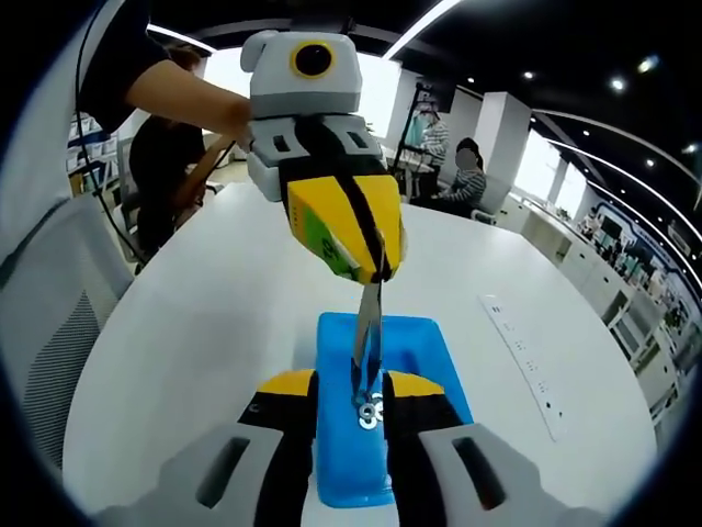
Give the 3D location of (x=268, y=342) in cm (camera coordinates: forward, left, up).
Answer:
(22.8, 9.1, -8.0)

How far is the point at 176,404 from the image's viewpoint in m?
0.14

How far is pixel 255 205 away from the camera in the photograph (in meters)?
0.50

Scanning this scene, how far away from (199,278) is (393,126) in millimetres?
4372

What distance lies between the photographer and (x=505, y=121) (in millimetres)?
2680

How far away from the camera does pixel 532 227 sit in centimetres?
224.9

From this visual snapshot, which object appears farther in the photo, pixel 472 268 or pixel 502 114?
pixel 502 114

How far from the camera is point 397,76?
3.09 meters

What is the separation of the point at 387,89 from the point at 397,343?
450.3cm

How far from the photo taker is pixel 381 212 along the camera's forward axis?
90 millimetres

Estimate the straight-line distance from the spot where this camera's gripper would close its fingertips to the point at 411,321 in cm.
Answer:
11.7

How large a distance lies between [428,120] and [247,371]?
1.98m

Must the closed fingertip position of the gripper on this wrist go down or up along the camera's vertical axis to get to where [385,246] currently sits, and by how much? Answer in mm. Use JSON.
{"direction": "up", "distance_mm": 69}

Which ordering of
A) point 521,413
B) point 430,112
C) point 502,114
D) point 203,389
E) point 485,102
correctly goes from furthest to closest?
point 485,102 > point 502,114 > point 430,112 > point 521,413 > point 203,389

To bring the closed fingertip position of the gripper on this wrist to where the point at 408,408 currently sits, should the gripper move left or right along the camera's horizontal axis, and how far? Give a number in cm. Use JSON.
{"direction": "right", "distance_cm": 1.7}

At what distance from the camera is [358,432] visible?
166 mm

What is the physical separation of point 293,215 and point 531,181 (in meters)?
5.78

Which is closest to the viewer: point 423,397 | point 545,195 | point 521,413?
point 423,397

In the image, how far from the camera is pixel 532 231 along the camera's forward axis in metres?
2.27

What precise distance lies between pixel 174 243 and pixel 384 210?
0.41m

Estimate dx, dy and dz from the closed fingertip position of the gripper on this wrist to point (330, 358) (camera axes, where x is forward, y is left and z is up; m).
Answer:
(0.102, 0.027, -0.033)

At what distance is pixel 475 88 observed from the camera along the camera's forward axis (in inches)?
116.21

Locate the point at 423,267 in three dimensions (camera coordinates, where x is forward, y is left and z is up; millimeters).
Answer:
(422, -134, 1)

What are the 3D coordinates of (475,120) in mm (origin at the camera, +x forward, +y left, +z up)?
(3401, -2411, 2897)

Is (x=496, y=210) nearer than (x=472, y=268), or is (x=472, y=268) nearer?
(x=472, y=268)

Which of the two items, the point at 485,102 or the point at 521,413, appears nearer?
the point at 521,413

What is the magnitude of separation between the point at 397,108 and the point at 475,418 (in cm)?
454.4
